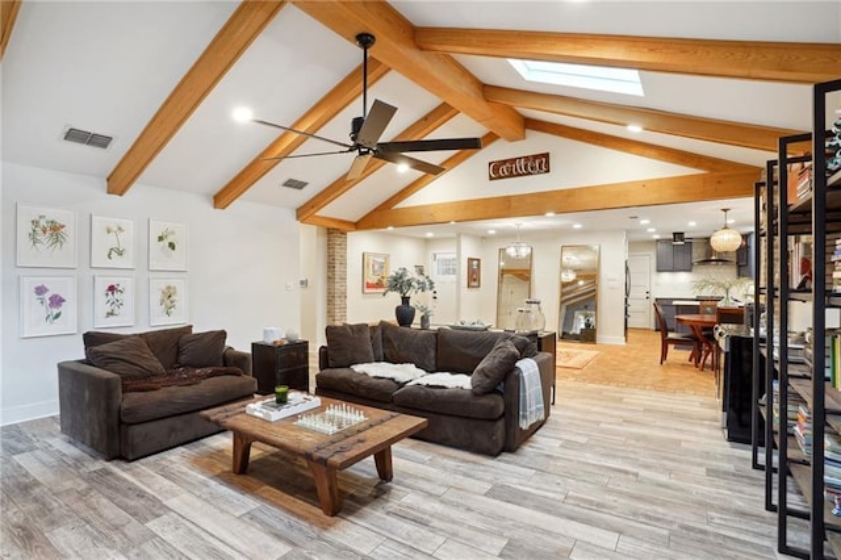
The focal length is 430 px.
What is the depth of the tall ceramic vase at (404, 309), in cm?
510.2
